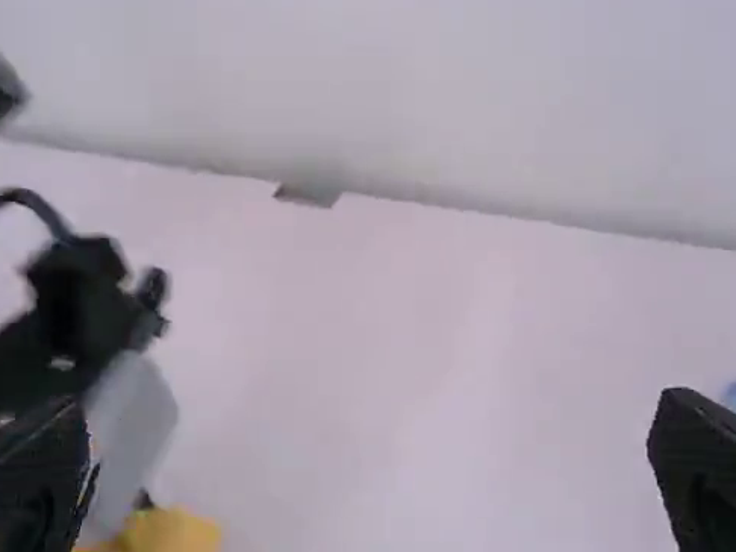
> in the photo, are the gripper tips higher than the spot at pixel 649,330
No.
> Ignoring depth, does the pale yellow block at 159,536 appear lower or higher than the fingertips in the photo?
In the photo, the pale yellow block at 159,536 appears lower than the fingertips.
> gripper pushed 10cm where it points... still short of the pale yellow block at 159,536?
no
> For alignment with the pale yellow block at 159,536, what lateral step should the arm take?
From here, 0.076m to the left.
